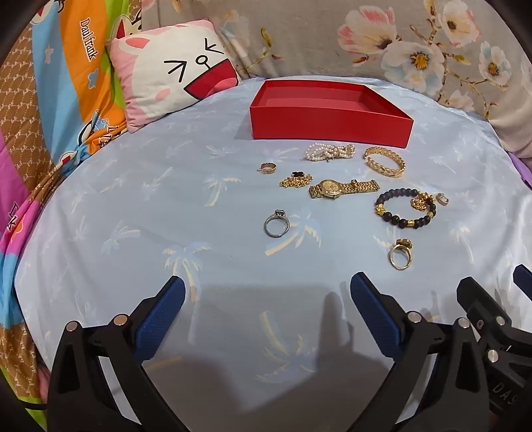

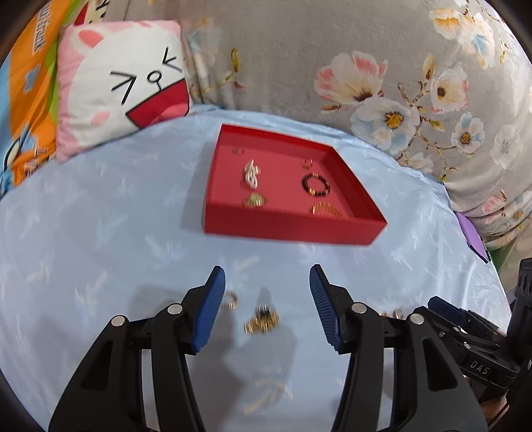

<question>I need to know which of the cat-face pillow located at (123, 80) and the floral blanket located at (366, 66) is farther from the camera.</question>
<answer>The floral blanket.</answer>
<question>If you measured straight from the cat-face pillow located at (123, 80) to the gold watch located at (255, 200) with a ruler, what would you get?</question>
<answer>36.5 cm.</answer>
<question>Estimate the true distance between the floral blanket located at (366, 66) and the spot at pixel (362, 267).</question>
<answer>48.6 cm.</answer>
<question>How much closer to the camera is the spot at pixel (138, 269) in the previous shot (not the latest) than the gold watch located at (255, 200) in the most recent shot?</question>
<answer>12.8 cm.</answer>
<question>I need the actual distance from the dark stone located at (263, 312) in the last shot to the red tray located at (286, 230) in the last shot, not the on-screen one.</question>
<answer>9.7 cm.</answer>
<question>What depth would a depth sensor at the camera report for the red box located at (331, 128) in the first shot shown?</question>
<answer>25.3 cm.</answer>
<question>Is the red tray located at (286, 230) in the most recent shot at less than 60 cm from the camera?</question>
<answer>Yes.</answer>
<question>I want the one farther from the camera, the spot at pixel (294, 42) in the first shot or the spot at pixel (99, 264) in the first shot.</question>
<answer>The spot at pixel (294, 42) in the first shot.</answer>
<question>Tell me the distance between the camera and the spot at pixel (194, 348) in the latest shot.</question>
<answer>6.2 cm.</answer>
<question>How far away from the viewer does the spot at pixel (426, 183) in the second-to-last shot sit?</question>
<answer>19.5 cm.</answer>
